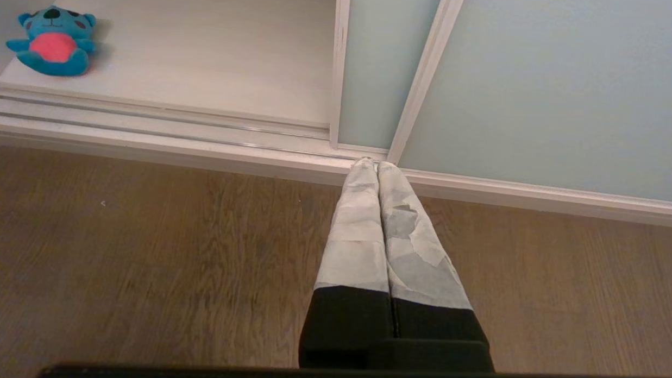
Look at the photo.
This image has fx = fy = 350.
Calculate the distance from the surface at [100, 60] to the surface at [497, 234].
Around 940 millimeters.
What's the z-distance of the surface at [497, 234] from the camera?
Around 736 millimeters.
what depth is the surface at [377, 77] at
Around 533 millimeters.
